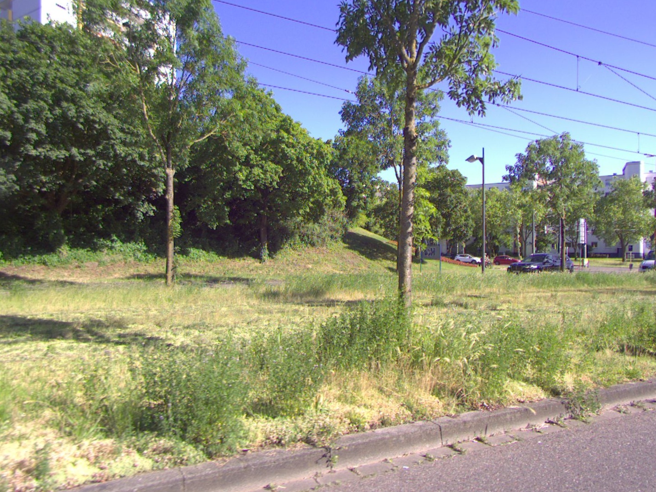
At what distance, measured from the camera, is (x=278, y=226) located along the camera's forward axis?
34457 mm

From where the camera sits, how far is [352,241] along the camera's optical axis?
38650 mm

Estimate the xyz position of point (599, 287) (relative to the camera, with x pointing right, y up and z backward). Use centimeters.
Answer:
(999, -147, -1757)

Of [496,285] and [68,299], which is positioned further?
[496,285]

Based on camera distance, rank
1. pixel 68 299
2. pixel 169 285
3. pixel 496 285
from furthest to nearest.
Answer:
pixel 496 285
pixel 169 285
pixel 68 299

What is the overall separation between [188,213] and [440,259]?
77.6 ft

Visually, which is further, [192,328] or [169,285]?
[169,285]

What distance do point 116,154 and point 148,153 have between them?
1.55 meters

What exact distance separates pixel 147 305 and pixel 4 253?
17.0 metres

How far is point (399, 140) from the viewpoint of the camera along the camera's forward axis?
4.83 m

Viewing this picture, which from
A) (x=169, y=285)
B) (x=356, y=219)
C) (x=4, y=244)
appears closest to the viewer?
(x=169, y=285)

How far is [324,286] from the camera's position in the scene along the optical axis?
1393 centimetres

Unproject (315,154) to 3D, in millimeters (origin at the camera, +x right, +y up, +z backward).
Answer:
(-782, 5295, -27400)

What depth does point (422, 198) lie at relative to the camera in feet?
16.4

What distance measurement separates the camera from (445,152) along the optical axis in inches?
801

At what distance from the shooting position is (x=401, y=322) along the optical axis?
185 inches

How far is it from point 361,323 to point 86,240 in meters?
25.6

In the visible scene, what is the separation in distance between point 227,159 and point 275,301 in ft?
52.4

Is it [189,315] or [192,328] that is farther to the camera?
[189,315]

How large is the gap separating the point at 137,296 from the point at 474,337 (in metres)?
9.00

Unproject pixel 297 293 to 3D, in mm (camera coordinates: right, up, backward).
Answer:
(-886, -1312, -13002)

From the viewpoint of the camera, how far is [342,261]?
3353 cm

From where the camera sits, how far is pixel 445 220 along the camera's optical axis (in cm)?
3821
